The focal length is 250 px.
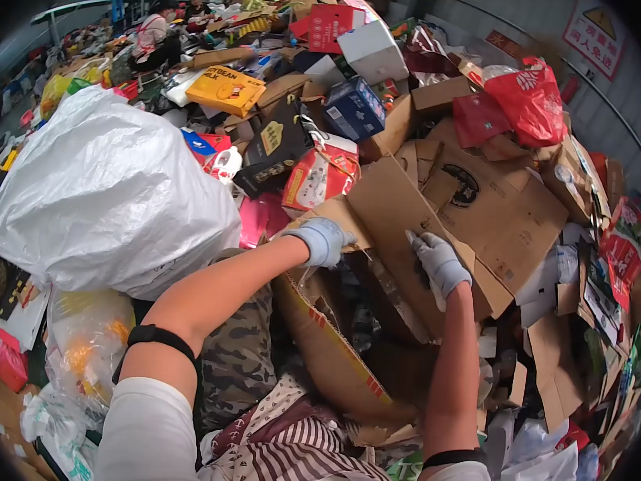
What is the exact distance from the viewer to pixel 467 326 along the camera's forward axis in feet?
0.99

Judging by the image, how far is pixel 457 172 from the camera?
3.209ft

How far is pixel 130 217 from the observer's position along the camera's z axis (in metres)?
0.39

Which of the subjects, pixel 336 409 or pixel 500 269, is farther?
pixel 500 269

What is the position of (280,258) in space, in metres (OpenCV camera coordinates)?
(-0.055, 0.025, 0.342)

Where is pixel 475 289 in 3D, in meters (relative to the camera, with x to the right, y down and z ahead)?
(0.292, 0.090, 0.392)

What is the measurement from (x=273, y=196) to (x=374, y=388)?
92.7 cm

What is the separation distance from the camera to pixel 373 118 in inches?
35.63

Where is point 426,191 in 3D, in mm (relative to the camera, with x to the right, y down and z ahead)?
(484, -225, 1033)

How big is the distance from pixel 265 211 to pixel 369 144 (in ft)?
1.85

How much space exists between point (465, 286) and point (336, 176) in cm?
66.9

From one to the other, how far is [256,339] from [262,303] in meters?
0.07

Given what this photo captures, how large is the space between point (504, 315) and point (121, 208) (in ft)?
4.85

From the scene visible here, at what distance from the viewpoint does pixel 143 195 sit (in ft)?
1.33

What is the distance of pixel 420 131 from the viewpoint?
1.22m

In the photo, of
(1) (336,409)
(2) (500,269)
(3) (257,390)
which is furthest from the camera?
(2) (500,269)

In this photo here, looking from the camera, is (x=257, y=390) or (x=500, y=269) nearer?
(x=257, y=390)

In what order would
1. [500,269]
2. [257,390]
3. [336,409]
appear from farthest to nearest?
[500,269] > [336,409] > [257,390]

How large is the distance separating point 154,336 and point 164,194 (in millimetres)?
349

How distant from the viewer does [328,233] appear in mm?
399

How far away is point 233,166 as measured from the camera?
1040 mm

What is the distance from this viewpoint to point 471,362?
278 mm

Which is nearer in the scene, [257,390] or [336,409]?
[257,390]
